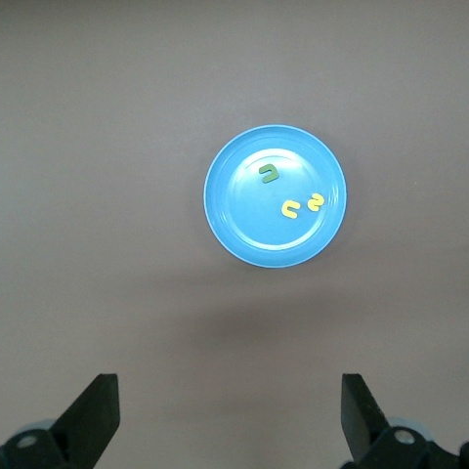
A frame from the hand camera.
**what correction lines the end effector up with the blue plate at (264, 232)? horizontal and vertical**
Right 2.3 centimeters / up 3.8 centimeters.

**How far does the hand have to reach forward to get level with the blue plate at (264, 232)?**
38.7 centimeters.

